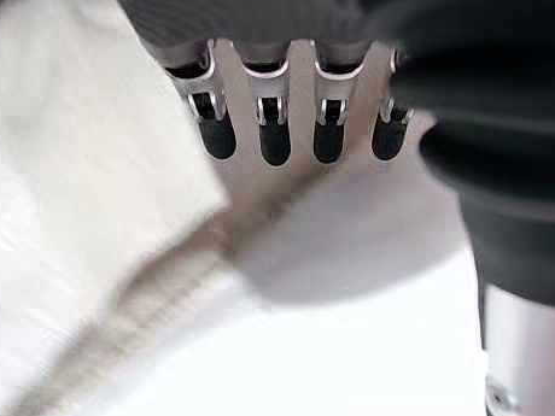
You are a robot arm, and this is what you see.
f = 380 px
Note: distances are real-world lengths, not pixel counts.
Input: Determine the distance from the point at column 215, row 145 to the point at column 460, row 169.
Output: 128 mm.
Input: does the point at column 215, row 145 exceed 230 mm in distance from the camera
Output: No.
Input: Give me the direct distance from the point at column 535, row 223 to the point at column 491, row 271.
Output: 23 mm.
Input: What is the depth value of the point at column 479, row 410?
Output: 242 mm.
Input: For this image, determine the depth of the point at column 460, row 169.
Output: 71 mm.
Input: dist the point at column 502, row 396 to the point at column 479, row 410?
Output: 168 mm.
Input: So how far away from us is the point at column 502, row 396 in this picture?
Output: 111 mm.
